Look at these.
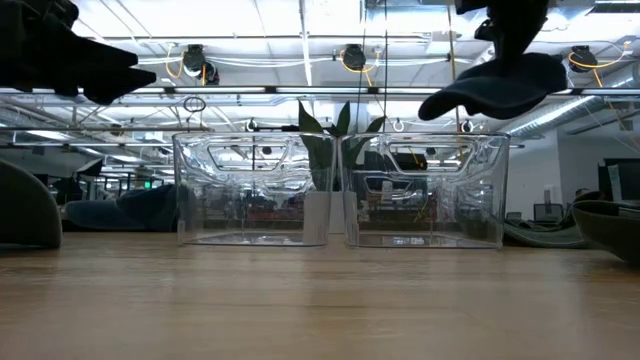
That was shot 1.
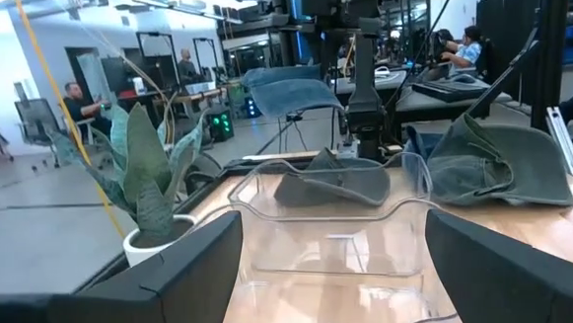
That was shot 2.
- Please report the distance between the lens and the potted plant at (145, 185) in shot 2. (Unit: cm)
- About 36.2 cm from the camera.
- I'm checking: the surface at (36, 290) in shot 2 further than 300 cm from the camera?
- No.
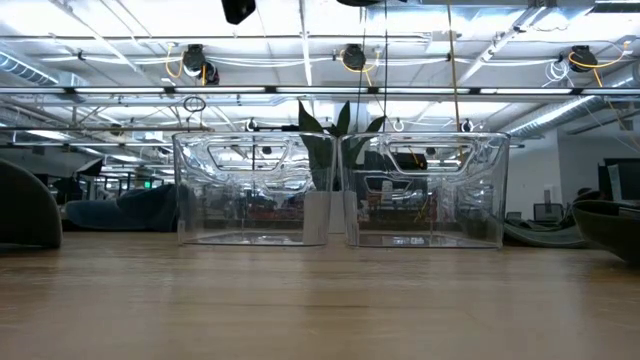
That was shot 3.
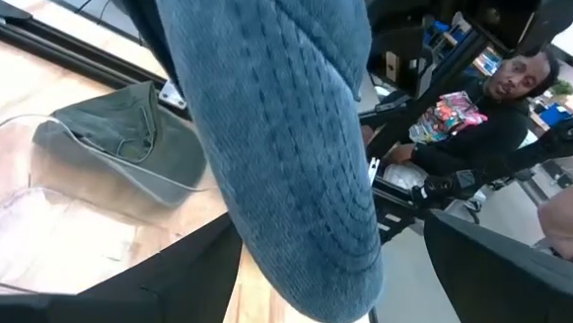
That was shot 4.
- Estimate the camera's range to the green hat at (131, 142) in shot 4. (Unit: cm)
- Close to 50.3 cm.
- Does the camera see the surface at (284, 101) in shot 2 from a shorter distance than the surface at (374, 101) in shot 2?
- Yes.
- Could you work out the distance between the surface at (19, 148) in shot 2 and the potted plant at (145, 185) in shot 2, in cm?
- Roughly 649.4 cm.
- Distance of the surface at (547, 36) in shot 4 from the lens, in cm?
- The surface at (547, 36) in shot 4 sits about 16.1 cm away.
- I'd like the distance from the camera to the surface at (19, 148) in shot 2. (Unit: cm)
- Estimated at 533.1 cm.
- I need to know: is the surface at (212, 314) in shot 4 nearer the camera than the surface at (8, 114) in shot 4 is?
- Yes.
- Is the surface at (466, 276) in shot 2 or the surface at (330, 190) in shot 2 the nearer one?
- The surface at (466, 276) in shot 2 is nearer.
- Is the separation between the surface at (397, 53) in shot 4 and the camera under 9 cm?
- No.
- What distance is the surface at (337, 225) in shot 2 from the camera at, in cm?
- Estimated at 51.1 cm.
